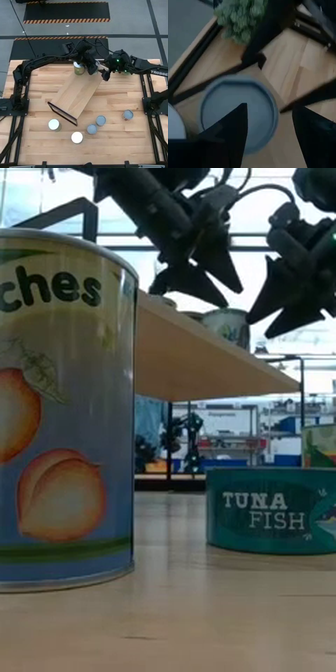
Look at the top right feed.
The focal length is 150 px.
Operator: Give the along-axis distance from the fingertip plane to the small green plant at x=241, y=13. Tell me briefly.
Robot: Estimated 24 centimetres.
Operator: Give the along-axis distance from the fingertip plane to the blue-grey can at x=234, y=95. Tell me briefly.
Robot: Estimated 2 centimetres.
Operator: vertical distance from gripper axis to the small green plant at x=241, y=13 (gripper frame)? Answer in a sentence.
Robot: Moving 9 centimetres up aligns it.
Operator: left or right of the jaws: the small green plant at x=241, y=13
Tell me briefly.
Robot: Should be left.
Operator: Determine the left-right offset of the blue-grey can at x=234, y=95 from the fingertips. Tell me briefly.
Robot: About 3 centimetres left, I think.
